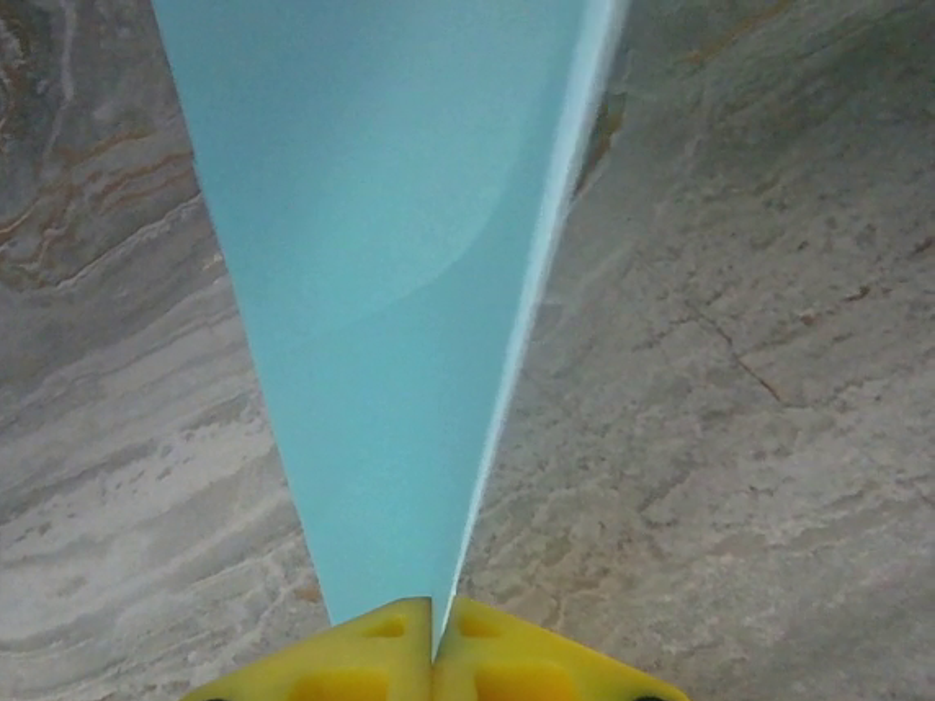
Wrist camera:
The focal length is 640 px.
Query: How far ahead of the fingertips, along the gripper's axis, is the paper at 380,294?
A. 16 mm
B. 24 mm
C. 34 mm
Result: C.
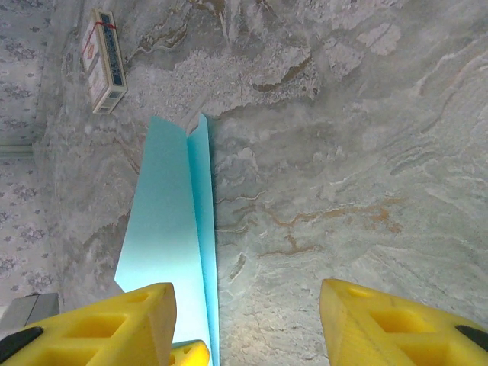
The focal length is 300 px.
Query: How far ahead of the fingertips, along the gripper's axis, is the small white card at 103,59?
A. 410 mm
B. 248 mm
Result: B.
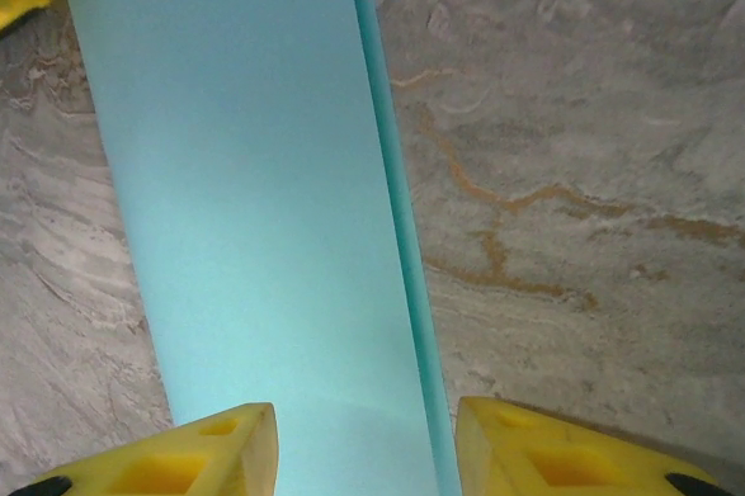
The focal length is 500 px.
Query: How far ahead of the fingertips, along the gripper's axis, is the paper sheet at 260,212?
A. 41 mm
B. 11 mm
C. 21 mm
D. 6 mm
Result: A.
